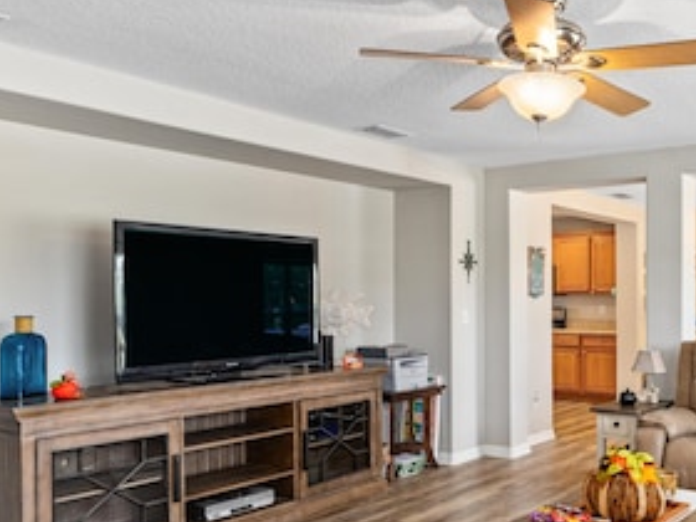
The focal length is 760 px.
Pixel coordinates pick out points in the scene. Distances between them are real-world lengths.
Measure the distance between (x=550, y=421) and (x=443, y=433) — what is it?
1.53m

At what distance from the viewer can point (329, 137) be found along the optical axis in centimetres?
493

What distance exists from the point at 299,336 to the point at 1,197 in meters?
1.74

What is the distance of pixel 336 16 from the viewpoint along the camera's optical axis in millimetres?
3077

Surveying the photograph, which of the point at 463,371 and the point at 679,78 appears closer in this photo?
the point at 679,78

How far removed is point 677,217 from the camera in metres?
4.96

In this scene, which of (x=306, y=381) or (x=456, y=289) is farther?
(x=456, y=289)

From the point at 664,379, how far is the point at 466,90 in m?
2.58

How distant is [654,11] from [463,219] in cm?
325

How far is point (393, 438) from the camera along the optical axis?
18.2 feet

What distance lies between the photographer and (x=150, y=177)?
15.7 ft

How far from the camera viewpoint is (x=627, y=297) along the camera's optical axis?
8.36 metres

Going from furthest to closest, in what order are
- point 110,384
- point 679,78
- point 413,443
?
point 413,443
point 110,384
point 679,78

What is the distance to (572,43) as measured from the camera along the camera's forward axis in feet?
8.54

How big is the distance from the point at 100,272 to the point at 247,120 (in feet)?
3.80

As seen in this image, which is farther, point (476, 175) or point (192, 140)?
point (476, 175)

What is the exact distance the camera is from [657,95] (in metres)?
3.84

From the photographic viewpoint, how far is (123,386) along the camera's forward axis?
166 inches

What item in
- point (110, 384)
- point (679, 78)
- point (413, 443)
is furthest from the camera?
point (413, 443)

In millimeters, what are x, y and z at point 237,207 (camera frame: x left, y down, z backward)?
(669, -331, -5221)

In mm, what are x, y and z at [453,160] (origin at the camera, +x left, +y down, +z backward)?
(-827, -761, -5817)

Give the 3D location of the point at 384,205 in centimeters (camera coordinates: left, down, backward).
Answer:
(-32, -43, -615)

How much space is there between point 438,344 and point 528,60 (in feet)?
11.9
